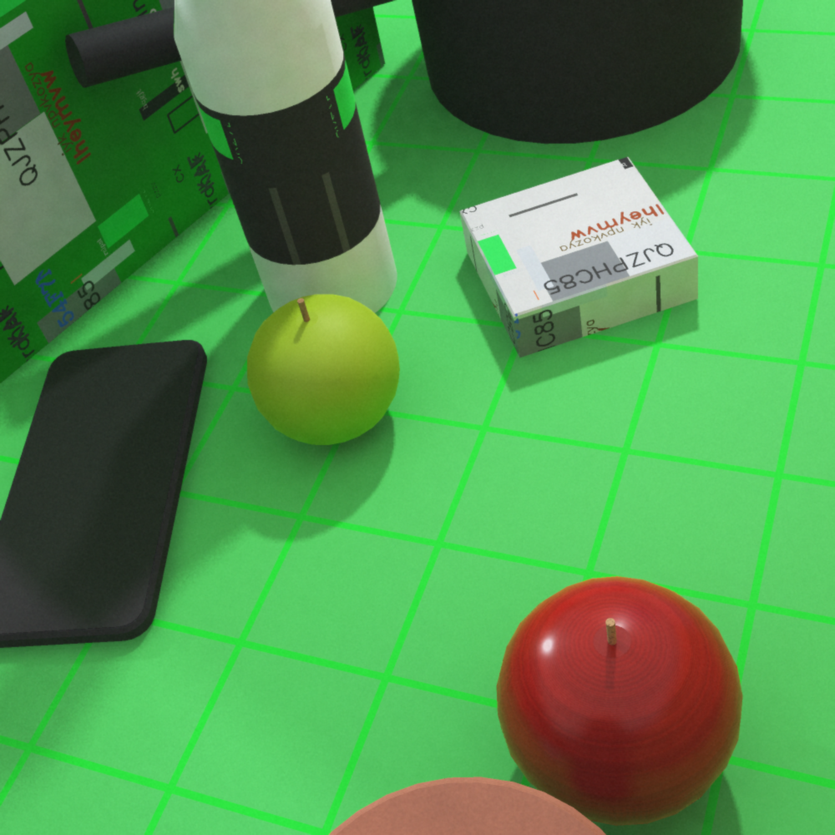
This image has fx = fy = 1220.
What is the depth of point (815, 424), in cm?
45.9
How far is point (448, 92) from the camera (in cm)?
61.5
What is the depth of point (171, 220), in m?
0.591
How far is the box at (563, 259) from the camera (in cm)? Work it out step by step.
Actual size ≈ 8.3 cm
Endpoints: (484, 286), (674, 223)
Size in the image = √((674 - 484)² + (286 - 223)²) = 200 px
Distance from the camera = focal length × actual size / size in the image = 1220 × 8.3 / 200 = 50.6 cm
